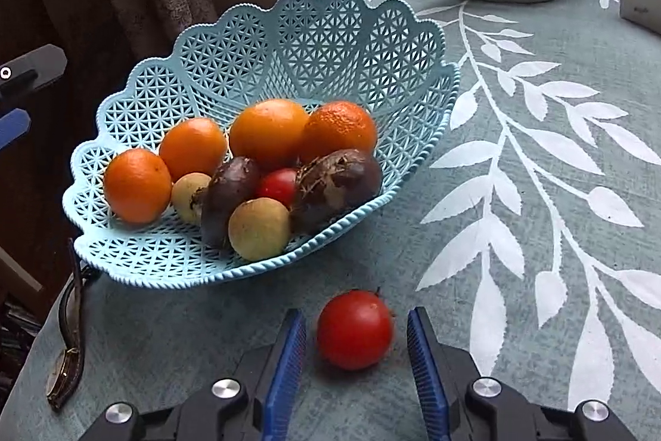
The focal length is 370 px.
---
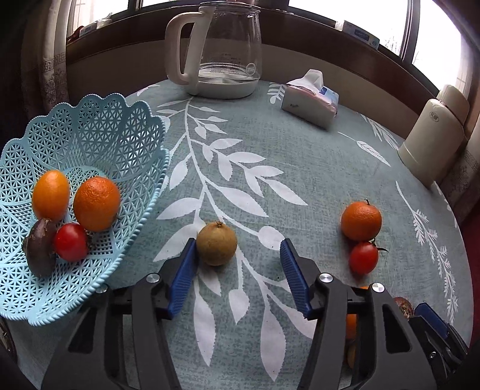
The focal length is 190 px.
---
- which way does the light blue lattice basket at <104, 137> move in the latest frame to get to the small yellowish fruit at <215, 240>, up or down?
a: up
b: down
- b
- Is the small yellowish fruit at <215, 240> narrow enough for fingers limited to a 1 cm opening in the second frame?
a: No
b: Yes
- a
